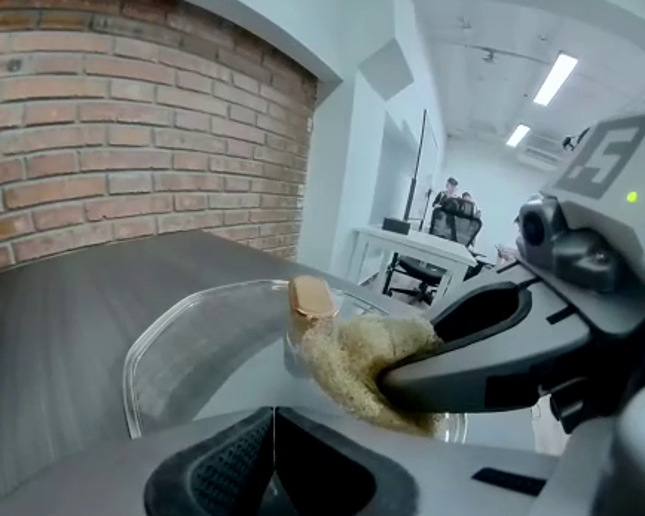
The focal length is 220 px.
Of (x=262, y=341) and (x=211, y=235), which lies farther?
(x=211, y=235)

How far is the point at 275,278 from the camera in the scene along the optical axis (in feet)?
1.223

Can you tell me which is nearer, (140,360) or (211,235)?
(140,360)

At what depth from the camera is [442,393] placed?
0.088 metres

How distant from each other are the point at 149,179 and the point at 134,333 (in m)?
0.496

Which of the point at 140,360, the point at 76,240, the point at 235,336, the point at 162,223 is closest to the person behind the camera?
the point at 140,360

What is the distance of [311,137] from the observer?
1.047 m

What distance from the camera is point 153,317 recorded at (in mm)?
204

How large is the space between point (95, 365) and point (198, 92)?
2.391 ft

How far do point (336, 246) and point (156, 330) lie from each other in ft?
3.286

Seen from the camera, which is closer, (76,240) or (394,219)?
(76,240)

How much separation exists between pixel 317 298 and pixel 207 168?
652 millimetres

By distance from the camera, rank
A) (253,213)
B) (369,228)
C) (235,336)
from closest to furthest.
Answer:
(235,336) → (253,213) → (369,228)

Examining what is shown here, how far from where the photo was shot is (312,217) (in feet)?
3.709

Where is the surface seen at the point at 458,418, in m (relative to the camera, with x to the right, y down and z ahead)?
(0.123, 0.128, 0.154)

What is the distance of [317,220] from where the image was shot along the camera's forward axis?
112.3 centimetres

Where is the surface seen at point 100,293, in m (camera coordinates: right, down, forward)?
(-0.308, 0.039, 0.217)

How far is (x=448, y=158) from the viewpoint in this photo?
4459 mm

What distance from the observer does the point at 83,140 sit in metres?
0.309

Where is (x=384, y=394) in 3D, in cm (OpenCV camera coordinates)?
(3.5, 7.0, 10.5)

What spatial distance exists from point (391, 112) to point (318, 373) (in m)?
1.845

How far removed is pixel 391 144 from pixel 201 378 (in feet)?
6.118

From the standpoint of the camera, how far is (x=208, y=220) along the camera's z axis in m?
0.678
